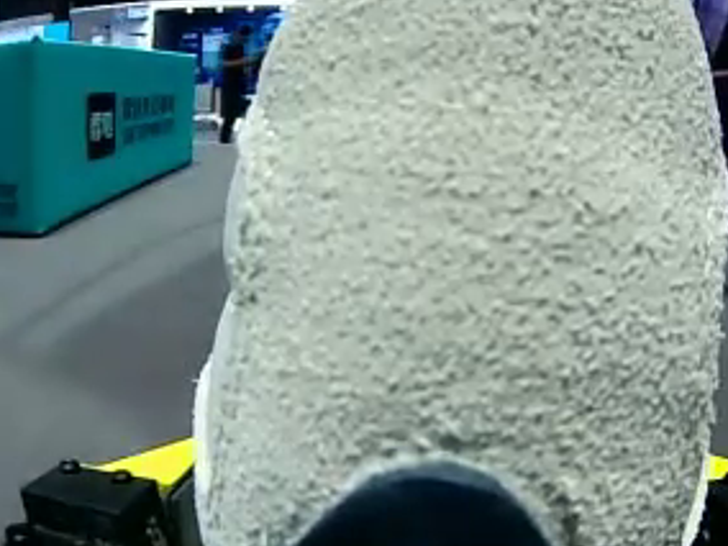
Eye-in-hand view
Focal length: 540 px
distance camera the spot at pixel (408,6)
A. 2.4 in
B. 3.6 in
A.
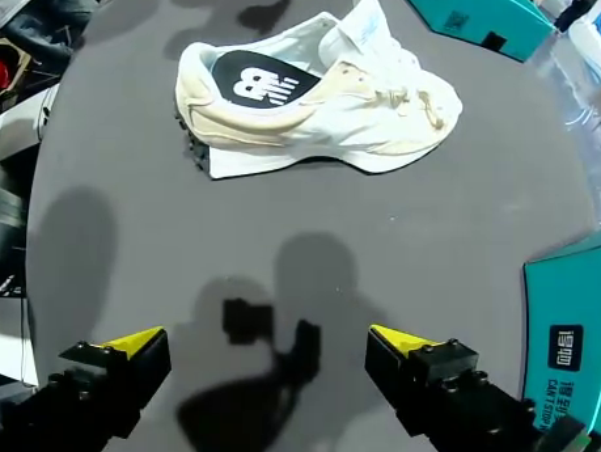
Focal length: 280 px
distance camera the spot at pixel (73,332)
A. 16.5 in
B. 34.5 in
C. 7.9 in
C.
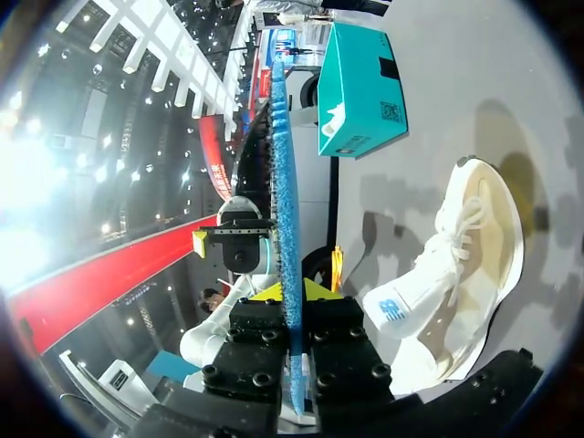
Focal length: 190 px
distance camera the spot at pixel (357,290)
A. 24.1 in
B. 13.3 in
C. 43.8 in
A.
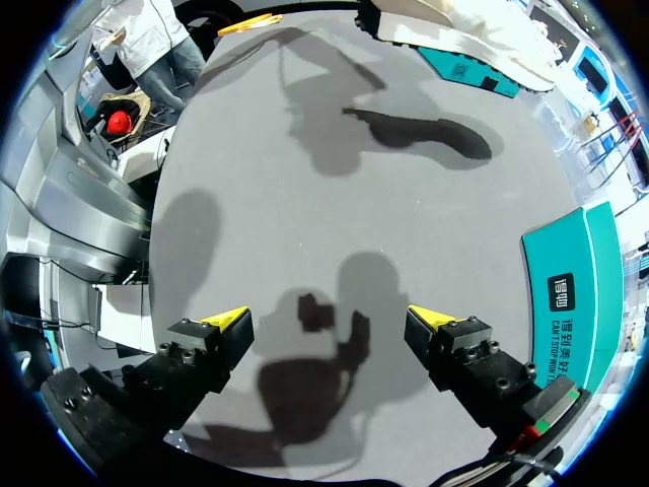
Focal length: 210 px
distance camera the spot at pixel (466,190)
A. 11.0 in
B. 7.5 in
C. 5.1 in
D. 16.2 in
A.
